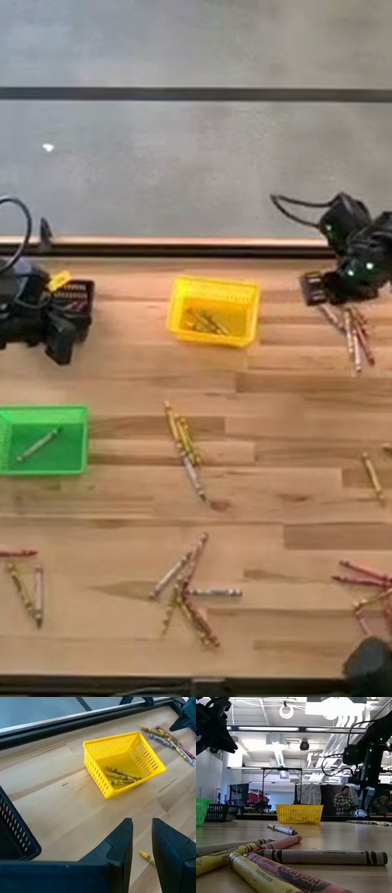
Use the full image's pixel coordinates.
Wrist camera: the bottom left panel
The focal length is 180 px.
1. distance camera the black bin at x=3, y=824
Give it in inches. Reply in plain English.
From the viewpoint of this photo, the black bin at x=3, y=824 is 10.9 inches away.
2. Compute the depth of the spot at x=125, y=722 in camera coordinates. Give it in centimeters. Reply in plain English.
In camera coordinates, the spot at x=125, y=722 has a depth of 48.8 centimeters.
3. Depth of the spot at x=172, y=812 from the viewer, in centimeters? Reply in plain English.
Looking through the camera, the spot at x=172, y=812 is about 39.0 centimeters away.
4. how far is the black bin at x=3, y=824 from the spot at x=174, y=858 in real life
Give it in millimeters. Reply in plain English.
The distance separating the spot at x=174, y=858 and the black bin at x=3, y=824 is roughly 270 millimeters.
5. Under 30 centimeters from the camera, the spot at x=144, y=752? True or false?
false
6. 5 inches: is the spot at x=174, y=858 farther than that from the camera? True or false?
false
